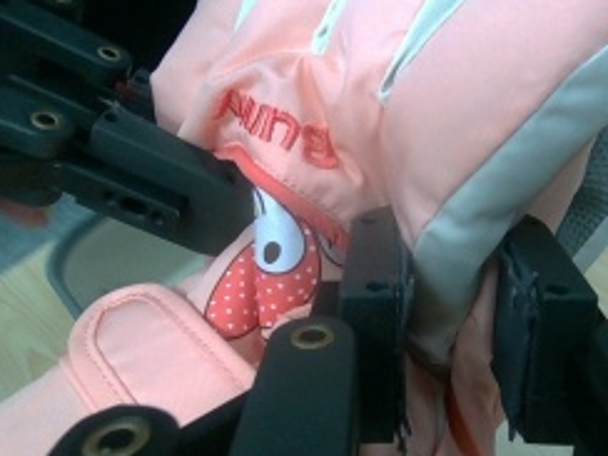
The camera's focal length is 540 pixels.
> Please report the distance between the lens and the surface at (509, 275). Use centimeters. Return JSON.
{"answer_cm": 8.2}
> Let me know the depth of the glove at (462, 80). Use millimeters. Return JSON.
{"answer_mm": 77}
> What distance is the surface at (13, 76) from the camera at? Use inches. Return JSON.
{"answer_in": 5.7}
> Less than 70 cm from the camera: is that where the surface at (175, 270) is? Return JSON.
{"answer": true}
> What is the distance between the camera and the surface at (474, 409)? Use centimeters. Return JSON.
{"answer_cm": 9.3}
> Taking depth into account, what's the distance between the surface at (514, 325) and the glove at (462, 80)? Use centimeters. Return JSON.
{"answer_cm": 3.8}
